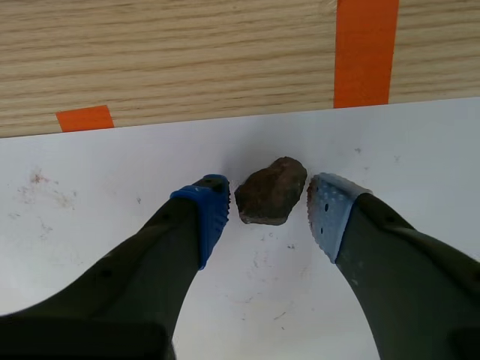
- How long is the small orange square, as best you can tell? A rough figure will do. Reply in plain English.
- It's about 20 millimeters long.
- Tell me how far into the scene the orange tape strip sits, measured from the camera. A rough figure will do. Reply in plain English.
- I'd estimate 101 millimeters.
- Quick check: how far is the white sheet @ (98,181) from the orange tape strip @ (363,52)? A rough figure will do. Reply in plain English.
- Somewhere around 110 millimeters.
